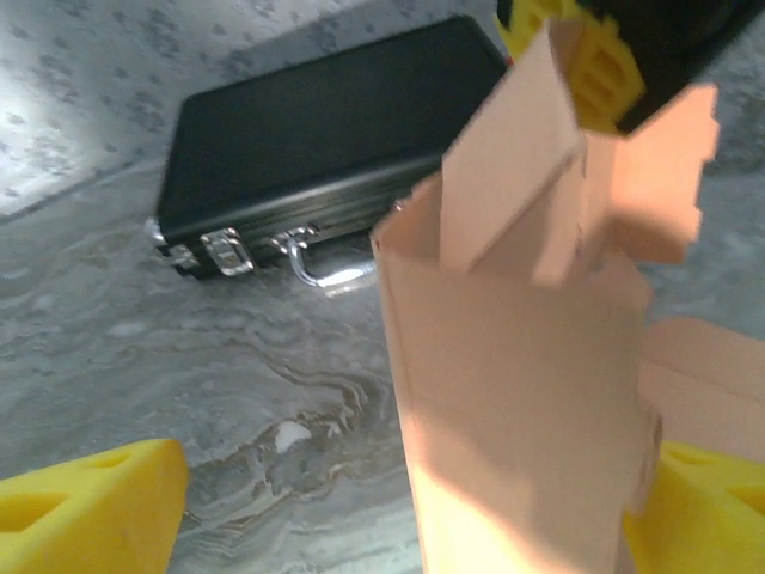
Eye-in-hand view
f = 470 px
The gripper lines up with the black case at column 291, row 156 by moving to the left.
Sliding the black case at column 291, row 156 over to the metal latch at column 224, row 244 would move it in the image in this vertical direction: down.
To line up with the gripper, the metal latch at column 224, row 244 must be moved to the right in this image.
